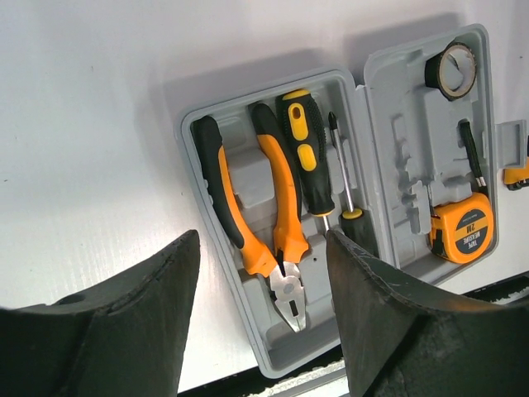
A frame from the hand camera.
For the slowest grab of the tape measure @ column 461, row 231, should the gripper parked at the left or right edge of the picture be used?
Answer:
left
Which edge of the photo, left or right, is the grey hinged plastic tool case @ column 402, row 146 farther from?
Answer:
left
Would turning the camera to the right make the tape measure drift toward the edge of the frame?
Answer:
no
